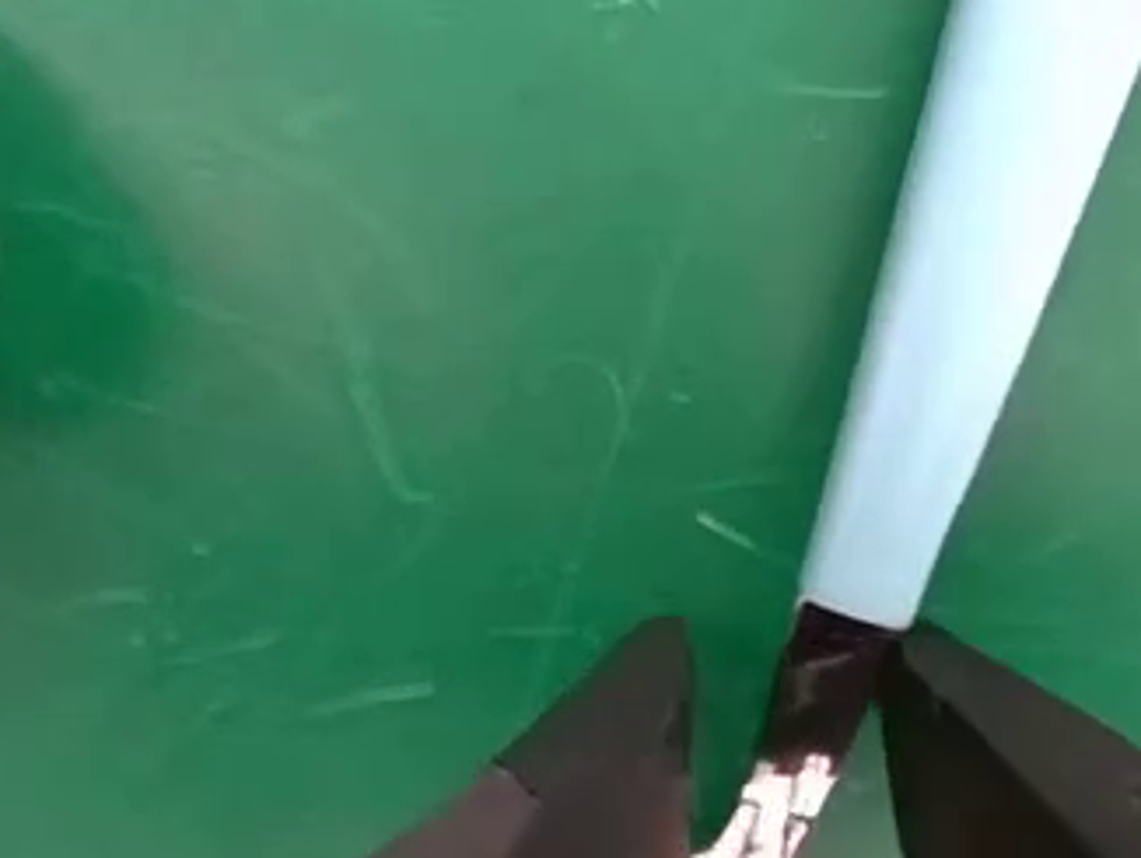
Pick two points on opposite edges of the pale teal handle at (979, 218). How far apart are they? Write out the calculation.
Real size ≈ 1.5 cm
Endpoints: (905, 191), (1066, 251)
Size in pixels = √((1066 - 905)² + (251 - 191)²) = 172 px
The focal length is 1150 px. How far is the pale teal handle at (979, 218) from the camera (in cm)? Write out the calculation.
Distance = focal length · real size / size in pixels = 1150 · 1.5 / 172 = 10.0 cm
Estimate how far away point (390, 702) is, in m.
0.104
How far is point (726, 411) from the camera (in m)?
0.103
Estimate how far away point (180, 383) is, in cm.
9.9
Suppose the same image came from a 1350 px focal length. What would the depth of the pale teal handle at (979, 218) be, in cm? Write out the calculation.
Distance = focal length · real size / size in pixels = 1350 · 1.5 / 172 = 11.8 cm
